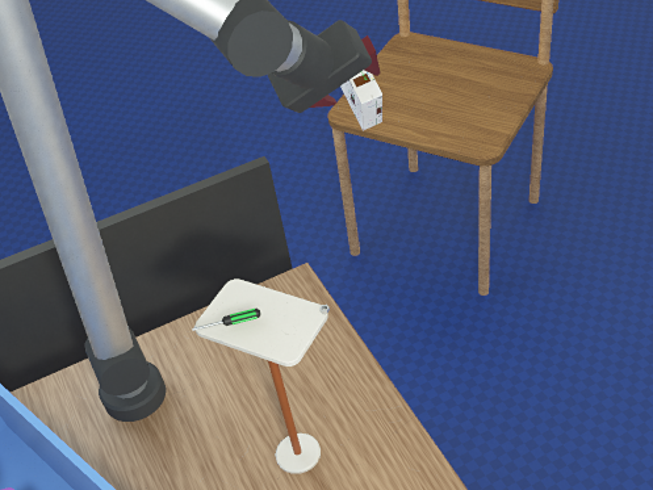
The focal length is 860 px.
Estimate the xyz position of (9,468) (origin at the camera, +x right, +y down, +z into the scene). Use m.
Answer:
(-0.436, 0.308, 1.207)

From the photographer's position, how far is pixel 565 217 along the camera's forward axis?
238.9cm

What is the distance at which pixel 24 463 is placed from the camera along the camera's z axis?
3.969 feet

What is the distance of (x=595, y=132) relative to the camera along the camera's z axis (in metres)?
2.636

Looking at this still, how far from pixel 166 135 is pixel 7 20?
6.741 ft

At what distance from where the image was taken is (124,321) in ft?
3.780

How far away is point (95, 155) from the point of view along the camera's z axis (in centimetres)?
284.8

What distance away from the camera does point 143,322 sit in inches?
60.17

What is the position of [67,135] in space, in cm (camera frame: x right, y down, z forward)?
(-27.8, -11.7, 95.6)

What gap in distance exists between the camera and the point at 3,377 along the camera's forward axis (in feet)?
4.797

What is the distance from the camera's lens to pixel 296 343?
934mm
